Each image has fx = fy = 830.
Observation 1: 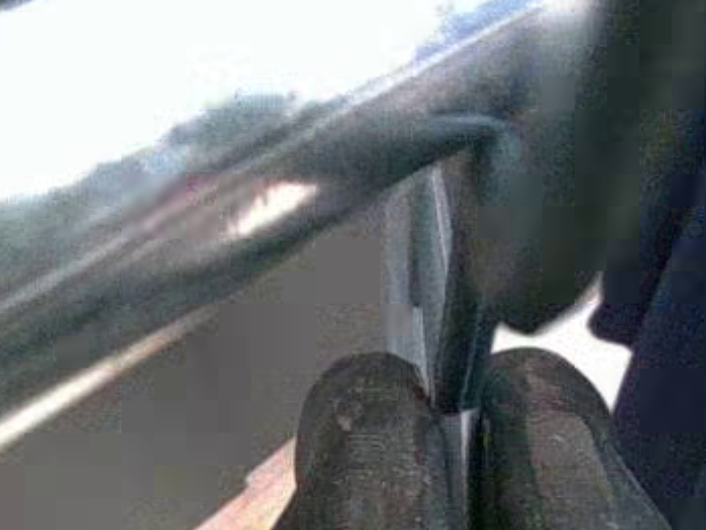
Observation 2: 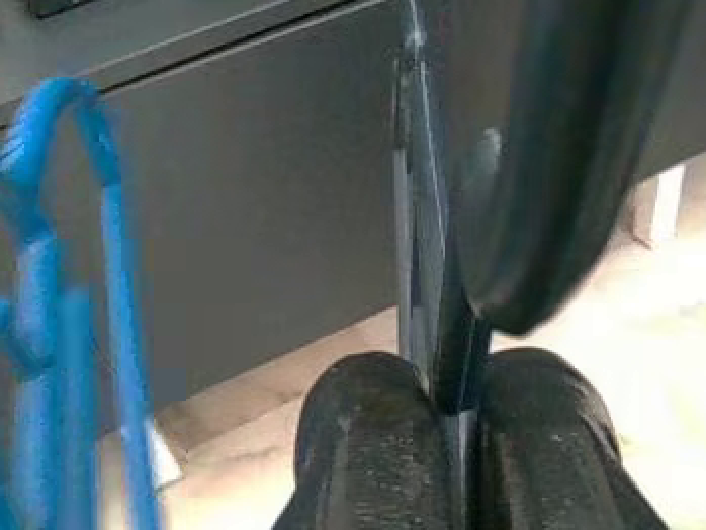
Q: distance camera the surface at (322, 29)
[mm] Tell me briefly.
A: Looks like 603 mm.
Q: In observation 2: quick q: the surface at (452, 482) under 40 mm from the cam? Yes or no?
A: No.
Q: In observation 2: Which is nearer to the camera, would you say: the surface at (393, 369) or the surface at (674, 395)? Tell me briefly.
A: It looks like the surface at (393, 369) is nearer.
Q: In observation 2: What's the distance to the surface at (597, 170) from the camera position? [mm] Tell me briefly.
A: 57 mm.
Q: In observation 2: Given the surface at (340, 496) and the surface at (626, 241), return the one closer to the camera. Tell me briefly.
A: The surface at (340, 496) is closest.
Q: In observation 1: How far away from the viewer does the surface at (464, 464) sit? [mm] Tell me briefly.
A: About 76 mm from the camera.
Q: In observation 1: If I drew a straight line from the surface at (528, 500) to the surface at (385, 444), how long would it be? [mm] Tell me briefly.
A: Approximately 13 mm.
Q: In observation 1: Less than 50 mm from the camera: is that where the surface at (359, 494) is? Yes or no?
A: No.
